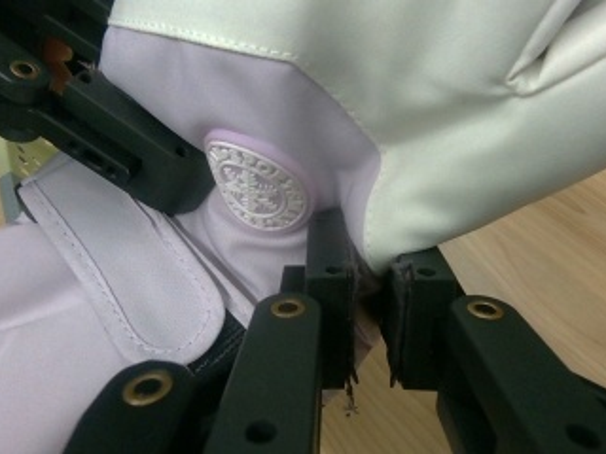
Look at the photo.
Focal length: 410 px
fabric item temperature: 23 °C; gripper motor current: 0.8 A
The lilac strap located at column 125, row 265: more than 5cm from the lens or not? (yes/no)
Yes
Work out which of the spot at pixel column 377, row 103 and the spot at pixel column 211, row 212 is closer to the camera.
Measured from the camera, the closer of the spot at pixel column 377, row 103 and the spot at pixel column 211, row 212 is the spot at pixel column 377, row 103.
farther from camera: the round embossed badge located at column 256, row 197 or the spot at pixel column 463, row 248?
Of the round embossed badge located at column 256, row 197 and the spot at pixel column 463, row 248, the camera is farther from the spot at pixel column 463, row 248.
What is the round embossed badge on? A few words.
On the lilac fabric
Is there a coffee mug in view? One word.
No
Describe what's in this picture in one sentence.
Black gripper fingers are up against a pale white and lilac fabric item, possibly a glove, with a round embossed badge, above a light wood-look surface.
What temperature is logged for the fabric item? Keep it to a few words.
23 °C
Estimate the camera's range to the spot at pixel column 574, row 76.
From where the picture was taken, the spot at pixel column 574, row 76 is about 6.1cm away.
